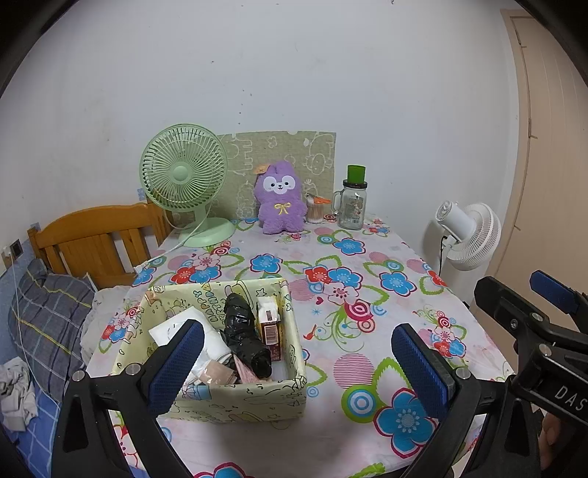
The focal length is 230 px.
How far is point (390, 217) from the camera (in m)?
0.819
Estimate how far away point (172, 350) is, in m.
0.077
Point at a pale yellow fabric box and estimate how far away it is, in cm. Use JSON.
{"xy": [264, 400], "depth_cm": 17.2}
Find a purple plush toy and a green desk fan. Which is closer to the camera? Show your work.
Purple plush toy: pixel (278, 188), depth ≈ 61.5 cm
Green desk fan: pixel (182, 166), depth ≈ 42.3 cm
Comparison: 42.3 < 61.5
Closer: green desk fan
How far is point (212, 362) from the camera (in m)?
0.200
